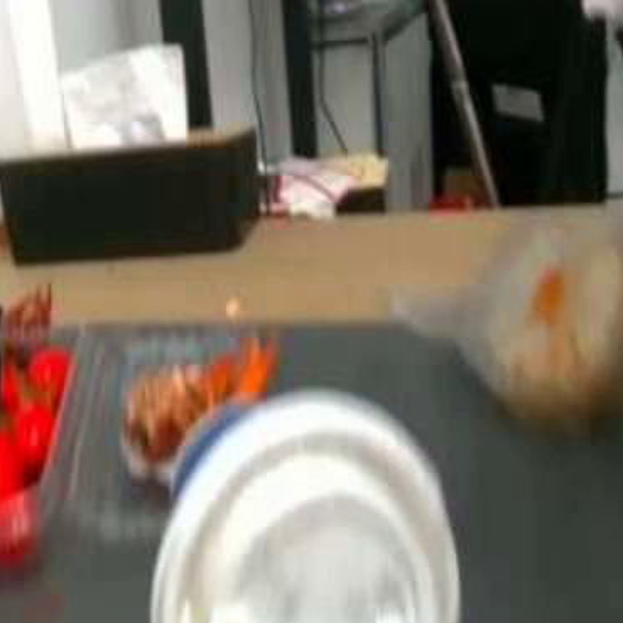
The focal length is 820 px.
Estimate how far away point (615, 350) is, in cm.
38.8
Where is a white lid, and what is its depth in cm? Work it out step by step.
Location: (303, 606)
Edges: (151, 606), (458, 606)
Apparent size = 458 − 151 = 307 px
Actual size ≈ 8.7 cm
Depth = focal length × actual size / apparent size = 820 × 8.7 / 307 = 23.2 cm
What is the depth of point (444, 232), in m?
0.716
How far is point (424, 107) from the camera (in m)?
2.511
